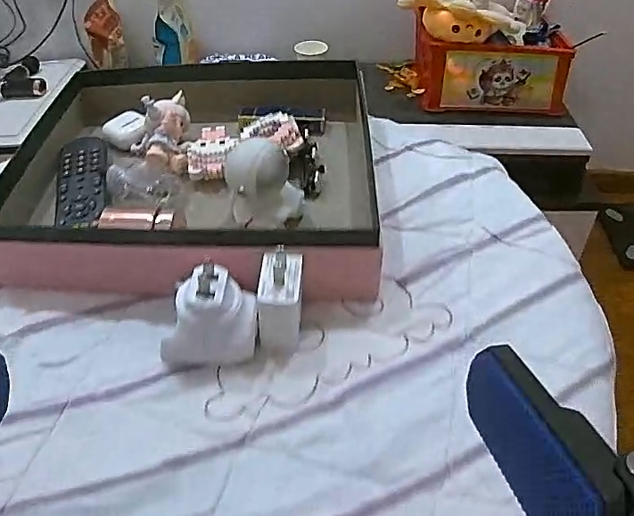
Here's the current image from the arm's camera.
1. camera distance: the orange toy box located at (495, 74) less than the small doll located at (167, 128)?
Nope
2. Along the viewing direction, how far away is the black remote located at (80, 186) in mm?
From the look of it, the black remote located at (80, 186) is 417 mm from the camera.
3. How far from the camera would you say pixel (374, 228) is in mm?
The distance between the lens and pixel (374, 228) is 326 mm.
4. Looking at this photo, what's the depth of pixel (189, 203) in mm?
From the lens, pixel (189, 203) is about 425 mm away.
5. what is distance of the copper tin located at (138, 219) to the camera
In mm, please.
The copper tin located at (138, 219) lies at roughly 347 mm from the camera.
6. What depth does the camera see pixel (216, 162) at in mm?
The estimated depth of pixel (216, 162) from the camera is 431 mm.
